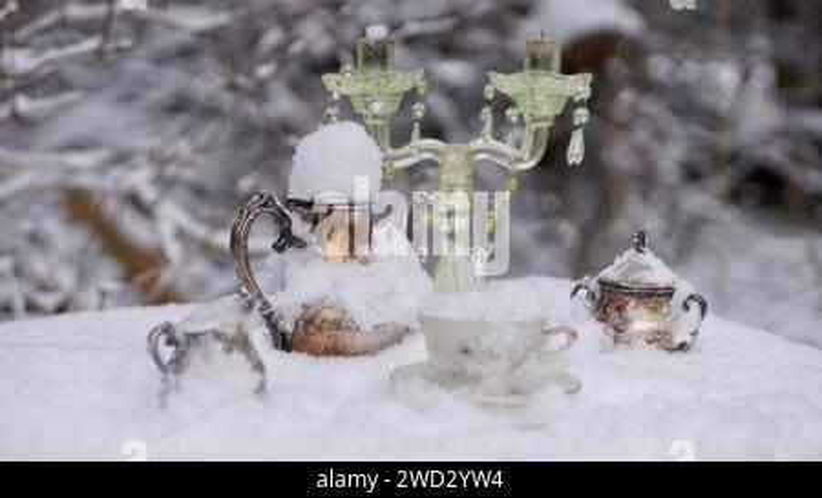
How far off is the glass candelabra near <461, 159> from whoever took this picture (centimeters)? 116.8cm
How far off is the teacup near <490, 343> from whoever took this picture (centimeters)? 98.3cm
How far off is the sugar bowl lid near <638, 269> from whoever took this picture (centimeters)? 115.8cm
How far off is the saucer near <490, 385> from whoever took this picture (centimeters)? 99.0cm
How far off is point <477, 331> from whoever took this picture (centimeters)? 98.2cm
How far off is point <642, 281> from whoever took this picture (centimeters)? 114.6cm
